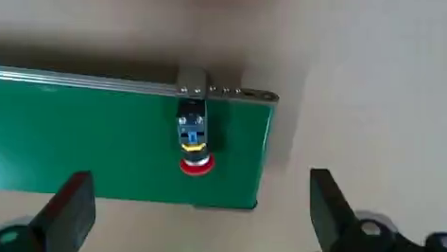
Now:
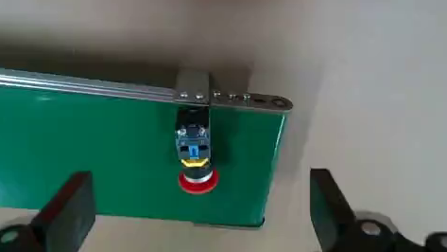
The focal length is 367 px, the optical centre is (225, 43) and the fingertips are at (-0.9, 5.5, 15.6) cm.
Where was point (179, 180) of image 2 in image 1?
[179, 163]
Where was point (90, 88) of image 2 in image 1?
[100, 84]
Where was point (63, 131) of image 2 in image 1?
[75, 121]
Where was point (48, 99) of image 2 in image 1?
[62, 93]
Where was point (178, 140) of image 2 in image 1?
[179, 127]
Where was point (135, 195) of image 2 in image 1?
[140, 178]
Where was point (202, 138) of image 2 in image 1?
[200, 125]
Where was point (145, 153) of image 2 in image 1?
[149, 140]
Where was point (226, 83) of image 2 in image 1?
[221, 80]
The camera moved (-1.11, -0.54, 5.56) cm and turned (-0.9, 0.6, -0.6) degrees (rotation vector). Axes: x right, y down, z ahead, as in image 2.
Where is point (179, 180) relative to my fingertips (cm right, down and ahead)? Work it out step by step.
In image 1: (179, 163)
Lens distortion: small
Corrected for the turn = (179, 163) rotated by (0.9, -0.6, 0.6) degrees = (174, 156)
Disparity in y = 156 − 180 = -24 px
Pixels from centre = 156 − 43 = 113 px
Depth = (focal length × move down − pixels from centre × move ahead) / disparity = (367 × (-0.54) − 113 × 5.56) / (-24) = (-198.18 − 628.28) / (-24) = -826.46 / (-24) = 34.4 cm
Right of the camera = (x − centre x) × depth / focal length = (179 − 225) × 34.4 / 367 = -4.3 cm
Down from the camera = (y − centre y) × depth / focal length = (180 − 43) × 34.4 / 367 = 12.8 cm
From the fingertips = (right, down, depth) − fingertips = (-4.3, 12.8, 34.4) − (-0.9, 5.5, 15.6) = (-3.4, 7.3, 18.8) cm
Between the fingers? no
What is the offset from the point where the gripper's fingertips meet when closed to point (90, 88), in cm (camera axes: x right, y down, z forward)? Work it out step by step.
In image 1: (100, 84)
Lens distortion: small
Corrected for the turn = (100, 84) rotated by (0.9, -0.6, 0.6) degrees = (96, 77)
Disparity in y = 77 − 88 = -11 px
Pixels from centre = 77 − 43 = 34 px
Depth = (focal length × move down − pixels from centre × move ahead) / disparity = (367 × (-0.54) − 34 × 5.56) / (-11) = (-198.18 − 189.04) / (-11) = -387.22 / (-11) = 35.2 cm
Right of the camera = (x − centre x) × depth / focal length = (90 − 225) × 35.2 / 367 = -12.9 cm
Down from the camera = (y − centre y) × depth / focal length = (88 − 43) × 35.2 / 367 = 4.3 cm
From the fingertips = (right, down, depth) − fingertips = (-12.9, 4.3, 35.2) − (-0.9, 5.5, 15.6) = (-12.0, -1.2, 19.6) cm
Between the fingers? no
